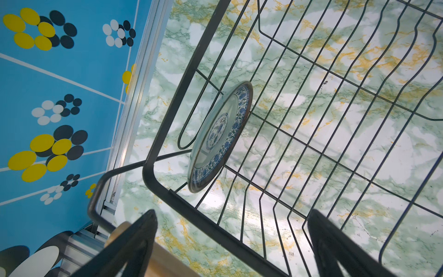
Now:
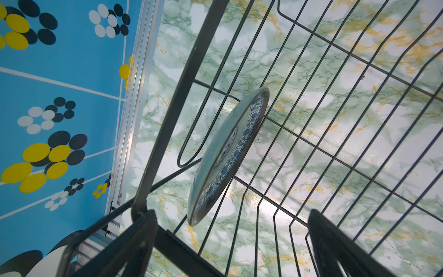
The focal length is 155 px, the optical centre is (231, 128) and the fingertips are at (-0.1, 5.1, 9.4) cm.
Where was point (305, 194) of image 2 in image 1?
[286, 180]
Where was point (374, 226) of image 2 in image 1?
[345, 206]
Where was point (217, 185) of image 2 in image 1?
[210, 170]
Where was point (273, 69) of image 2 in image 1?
[257, 75]
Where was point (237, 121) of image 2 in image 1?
[227, 107]
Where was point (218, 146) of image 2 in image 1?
[210, 125]
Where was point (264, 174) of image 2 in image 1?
[251, 164]
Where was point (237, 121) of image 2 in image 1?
[227, 108]
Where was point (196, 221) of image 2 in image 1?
[193, 190]
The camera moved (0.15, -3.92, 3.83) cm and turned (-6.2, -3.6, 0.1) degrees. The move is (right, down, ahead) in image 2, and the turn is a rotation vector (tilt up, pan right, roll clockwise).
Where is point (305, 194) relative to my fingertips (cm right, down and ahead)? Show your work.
Match in image 1: (286, 180)
Lens distortion: small
Without the rotation = (286, 180) rotated by (6.2, 3.6, -0.1) degrees = (295, 163)
Disparity in y = 163 − 194 = -31 px
Pixels from centre = 163 − 128 = 35 px
Depth = (focal length × move down − pixels from centre × move ahead) ÷ disparity = (155 × (-3.92) − 35 × 3.83) ÷ (-31) = (-607.6 − 134.05) ÷ (-31) = -741.65 ÷ (-31) = 23.9 cm
Right of the camera ≈ 11.4 cm
Down from the camera ≈ 9.5 cm
Offset = (right, down, depth) − fingertips = (11.4, 9.5, 23.9) − (-0.1, 5.1, 9.4) = (11.5, 4.4, 14.5) cm
Between the fingers? no
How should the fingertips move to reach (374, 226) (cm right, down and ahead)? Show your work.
Match in image 1: (345, 206)
Lens distortion: small
Without the rotation = (345, 206) rotated by (6.2, 3.6, -0.1) degrees = (355, 189)
Disparity in y = 189 − 226 = -37 px
Pixels from centre = 189 − 128 = 61 px
Depth = (focal length × move down − pixels from centre × move ahead) ÷ disparity = (155 × (-3.92) − 61 × 3.83) ÷ (-37) = (-607.6 − 233.63) ÷ (-37) = -841.23 ÷ (-37) = 22.7 cm
Right of the camera ≈ 20.9 cm
Down from the camera ≈ 13.4 cm
Offset = (right, down, depth) − fingertips = (20.9, 13.4, 22.7) − (-0.1, 5.1, 9.4) = (21.0, 8.3, 13.3) cm
Between the fingers? no
